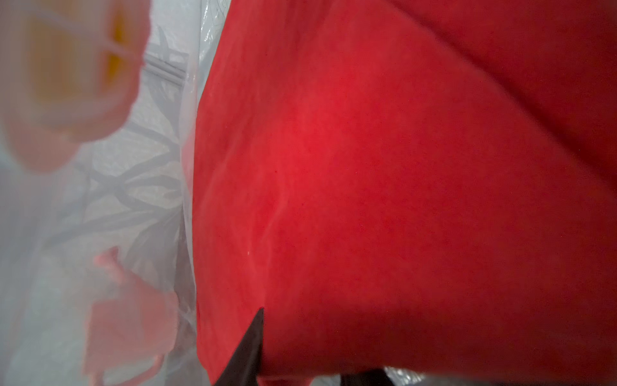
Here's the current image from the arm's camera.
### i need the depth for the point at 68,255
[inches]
About 16.0in

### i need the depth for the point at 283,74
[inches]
About 4.9in

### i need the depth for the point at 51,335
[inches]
About 14.7in

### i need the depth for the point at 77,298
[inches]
About 15.8in

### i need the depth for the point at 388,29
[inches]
About 2.9in

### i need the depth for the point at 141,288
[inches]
About 15.5in

